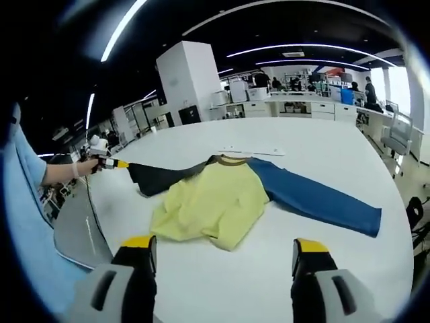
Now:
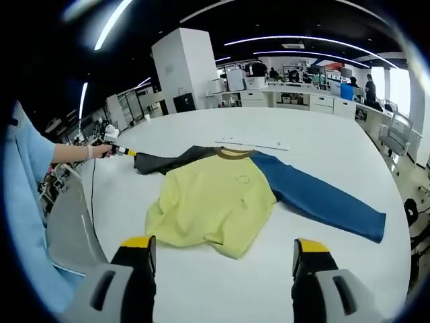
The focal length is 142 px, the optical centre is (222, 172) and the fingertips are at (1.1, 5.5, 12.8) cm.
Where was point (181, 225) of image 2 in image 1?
[182, 222]
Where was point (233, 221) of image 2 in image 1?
[228, 218]
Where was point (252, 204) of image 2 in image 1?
[247, 204]
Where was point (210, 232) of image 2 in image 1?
[207, 228]
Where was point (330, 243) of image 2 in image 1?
[321, 237]
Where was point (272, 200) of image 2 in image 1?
[265, 200]
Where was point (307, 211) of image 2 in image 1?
[299, 209]
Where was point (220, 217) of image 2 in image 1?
[216, 215]
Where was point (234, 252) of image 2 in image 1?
[228, 244]
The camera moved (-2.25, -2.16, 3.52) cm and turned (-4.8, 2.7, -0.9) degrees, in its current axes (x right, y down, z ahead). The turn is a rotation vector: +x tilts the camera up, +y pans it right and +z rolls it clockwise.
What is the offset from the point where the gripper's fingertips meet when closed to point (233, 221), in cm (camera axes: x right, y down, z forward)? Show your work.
Match in image 1: (228, 218)
Lens distortion: small
With the camera's turn undone = (228, 218) rotated by (4.8, -2.7, 0.9) degrees = (221, 205)
Parallax in y = 205 − 221 = -16 px
Pixels from centre = 205 − 172 = 33 px
Depth = (focal length × move down − pixels from centre × move ahead) / parallax = (142 × (-2.16) − 33 × 3.52) / (-16) = (-306.72 − 116.16) / (-16) = -422.88 / (-16) = 26.4 cm
Right of the camera ≈ 2.1 cm
Down from the camera ≈ 9.7 cm
Offset = (right, down, depth) − fingertips = (2.1, 9.7, 26.4) − (1.1, 5.5, 12.8) = (1.0, 4.2, 13.6) cm
Is that point where the fingertips would close? no
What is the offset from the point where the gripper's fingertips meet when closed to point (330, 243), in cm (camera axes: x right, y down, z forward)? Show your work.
Match in image 1: (321, 237)
Lens distortion: too large to triangulate
Depth ≈ 17.9 cm
Right of the camera ≈ 19.7 cm
Down from the camera ≈ 13.0 cm
Offset = (right, down, depth) − fingertips = (19.7, 13.0, 17.9) − (1.1, 5.5, 12.8) = (18.6, 7.5, 5.1) cm
Is that point where the fingertips would close? no
